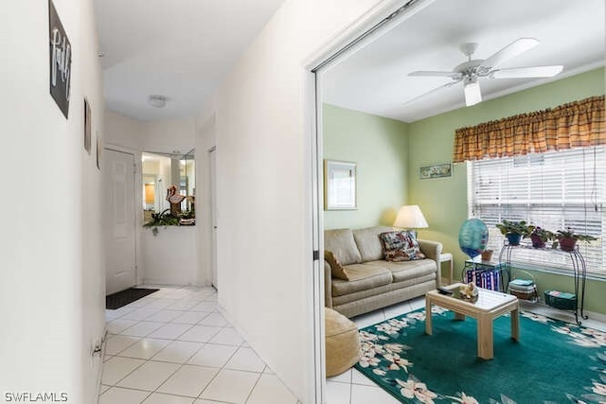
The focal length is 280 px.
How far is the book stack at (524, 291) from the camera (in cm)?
315.0
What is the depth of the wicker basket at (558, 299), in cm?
292.8
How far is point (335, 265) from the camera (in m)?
2.902
